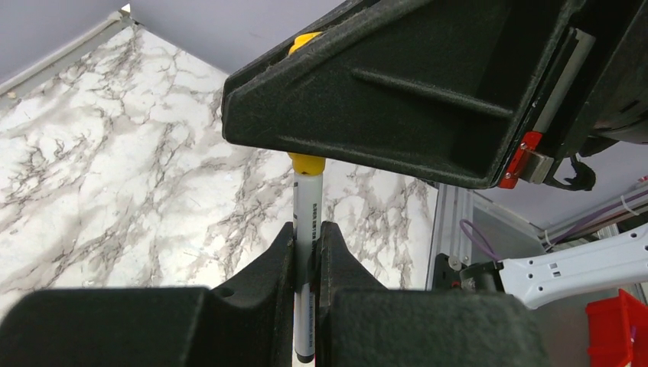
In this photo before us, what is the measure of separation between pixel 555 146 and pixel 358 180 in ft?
1.811

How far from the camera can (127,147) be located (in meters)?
0.510

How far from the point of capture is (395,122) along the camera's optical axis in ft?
0.315

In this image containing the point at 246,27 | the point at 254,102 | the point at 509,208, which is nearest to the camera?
the point at 254,102

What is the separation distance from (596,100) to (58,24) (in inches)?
27.45

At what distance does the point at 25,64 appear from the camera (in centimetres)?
50.9

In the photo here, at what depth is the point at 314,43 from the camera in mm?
83

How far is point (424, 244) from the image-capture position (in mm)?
630

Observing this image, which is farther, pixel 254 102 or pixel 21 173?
pixel 21 173

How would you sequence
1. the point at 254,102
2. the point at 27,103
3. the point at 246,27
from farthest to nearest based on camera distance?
the point at 246,27, the point at 27,103, the point at 254,102

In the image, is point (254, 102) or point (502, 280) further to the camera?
point (502, 280)

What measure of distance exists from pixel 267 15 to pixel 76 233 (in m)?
0.457

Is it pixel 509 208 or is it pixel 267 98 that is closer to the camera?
pixel 267 98

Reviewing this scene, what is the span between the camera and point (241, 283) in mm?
80

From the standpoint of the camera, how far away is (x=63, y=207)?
0.433m

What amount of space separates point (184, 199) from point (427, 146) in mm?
467

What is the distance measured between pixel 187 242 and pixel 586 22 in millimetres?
480

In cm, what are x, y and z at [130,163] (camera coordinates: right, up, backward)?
(-29.0, 3.0, -49.7)

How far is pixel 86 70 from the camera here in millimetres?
553

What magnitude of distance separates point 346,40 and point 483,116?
4.7cm

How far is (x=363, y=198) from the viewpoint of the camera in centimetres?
63.3

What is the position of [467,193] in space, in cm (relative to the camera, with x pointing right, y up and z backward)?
(32.5, -2.2, -74.8)

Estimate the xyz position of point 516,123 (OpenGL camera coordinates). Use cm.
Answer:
(5.5, 1.7, -9.4)
